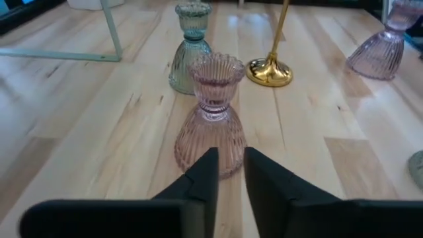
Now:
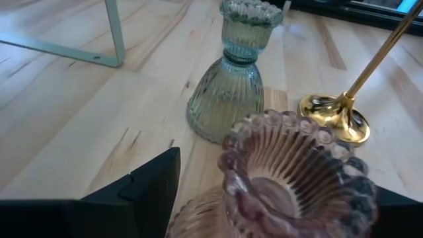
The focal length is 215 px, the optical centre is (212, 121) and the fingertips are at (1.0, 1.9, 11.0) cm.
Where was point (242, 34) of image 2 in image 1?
[191, 23]
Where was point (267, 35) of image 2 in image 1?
[205, 21]
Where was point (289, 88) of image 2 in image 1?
[240, 58]
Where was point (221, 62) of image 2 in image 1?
[184, 43]
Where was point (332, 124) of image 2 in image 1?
[269, 73]
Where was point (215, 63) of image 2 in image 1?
[181, 44]
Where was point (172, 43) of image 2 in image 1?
[153, 40]
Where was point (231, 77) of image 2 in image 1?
[192, 51]
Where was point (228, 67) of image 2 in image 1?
[189, 45]
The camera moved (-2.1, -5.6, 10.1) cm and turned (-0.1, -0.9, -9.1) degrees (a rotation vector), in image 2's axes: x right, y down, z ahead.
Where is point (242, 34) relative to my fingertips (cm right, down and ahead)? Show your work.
In image 1: (191, 23)
Lens distortion: small
Corrected for the turn = (191, 23) rotated by (0.1, 0.9, 9.1) degrees = (210, 21)
Shift in x = 210 − 242 = -32 px
Pixels from centre = 210 − 212 = -2 px
Depth = (focal length × move right − pixels from centre × move ahead) ÷ shift = (215 × (-2.1) − (-2) × 10.1) ÷ (-32) = (-451.5 − (-20.2)) ÷ (-32) = -431.3 ÷ (-32) = 13.5 cm
Right of the camera = (x − centre x) × depth ÷ focal length = (242 − 212) × 13.5 ÷ 215 = 1.9 cm
Down from the camera = (y − centre y) × depth ÷ focal length = (34 − 121) × 13.5 ÷ 215 = -5.5 cm
From the fingertips = (right, down, depth) − fingertips = (1.9, -5.5, 13.5) − (1.0, 1.9, 11.0) = (0.9, -7.4, 2.5) cm
Would the fingertips close on that exact spot? no
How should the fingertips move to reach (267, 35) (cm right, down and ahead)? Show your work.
In image 1: (205, 21)
Lens distortion: small
Corrected for the turn = (205, 21) rotated by (0.1, 0.9, 9.1) degrees = (224, 21)
Shift in x = 224 − 267 = -43 px
Pixels from centre = 224 − 212 = 12 px
Depth = (focal length × move right − pixels from centre × move ahead) ÷ shift = (215 × (-2.1) − 12 × 10.1) ÷ (-43) = (-451.5 − 121.2) ÷ (-43) = -572.7 ÷ (-43) = 13.3 cm
Right of the camera = (x − centre x) × depth ÷ focal length = (267 − 212) × 13.3 ÷ 215 = 3.4 cm
Down from the camera = (y − centre y) × depth ÷ focal length = (35 − 121) × 13.3 ÷ 215 = -5.3 cm
From the fingertips = (right, down, depth) − fingertips = (3.4, -5.3, 13.3) − (1.0, 1.9, 11.0) = (2.4, -7.2, 2.3) cm
Would the fingertips close on that exact spot? no
